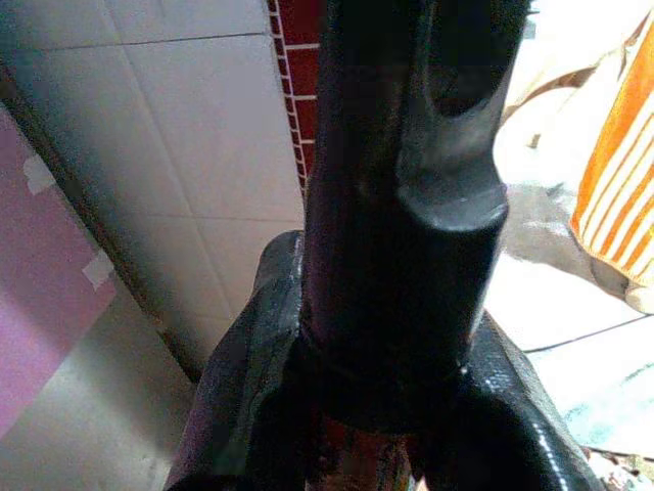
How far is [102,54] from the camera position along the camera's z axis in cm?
47.2

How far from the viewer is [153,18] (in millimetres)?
426

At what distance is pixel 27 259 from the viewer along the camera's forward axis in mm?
452

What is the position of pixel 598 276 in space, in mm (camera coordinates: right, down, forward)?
(686, 84, 1057)

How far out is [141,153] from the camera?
0.56m

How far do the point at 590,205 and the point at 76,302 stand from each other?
1.06 meters

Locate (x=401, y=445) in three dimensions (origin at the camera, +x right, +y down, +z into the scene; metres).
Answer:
(0.011, 0.031, 0.064)

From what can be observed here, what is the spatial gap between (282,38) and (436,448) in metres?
0.41

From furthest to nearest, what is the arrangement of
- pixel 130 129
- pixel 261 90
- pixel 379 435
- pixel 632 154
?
pixel 632 154 > pixel 130 129 > pixel 261 90 > pixel 379 435

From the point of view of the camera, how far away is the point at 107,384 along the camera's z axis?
575mm

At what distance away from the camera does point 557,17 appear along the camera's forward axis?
0.92 metres

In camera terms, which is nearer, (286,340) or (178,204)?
(286,340)

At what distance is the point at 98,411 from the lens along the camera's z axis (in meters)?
0.56

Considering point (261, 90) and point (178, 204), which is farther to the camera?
point (178, 204)

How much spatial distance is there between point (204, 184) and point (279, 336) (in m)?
0.54

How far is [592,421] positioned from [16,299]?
0.97 m

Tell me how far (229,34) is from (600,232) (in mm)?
963

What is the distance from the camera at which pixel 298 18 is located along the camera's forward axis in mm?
379

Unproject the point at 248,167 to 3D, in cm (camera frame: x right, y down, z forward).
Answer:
(-10.1, -9.5, 51.9)

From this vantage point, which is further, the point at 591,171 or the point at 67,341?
the point at 591,171

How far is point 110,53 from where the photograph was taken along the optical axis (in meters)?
0.47

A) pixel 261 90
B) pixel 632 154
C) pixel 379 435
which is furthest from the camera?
pixel 632 154

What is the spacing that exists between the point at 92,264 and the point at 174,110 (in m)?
0.23
